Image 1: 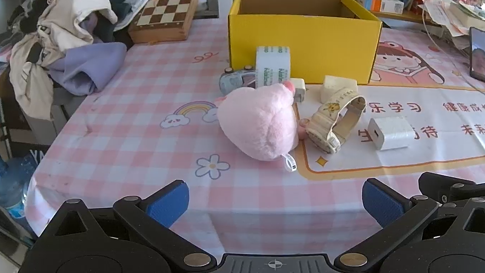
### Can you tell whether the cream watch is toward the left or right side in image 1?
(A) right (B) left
A

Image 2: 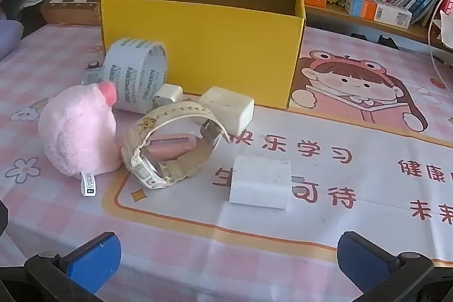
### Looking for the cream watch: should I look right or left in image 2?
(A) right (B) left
B

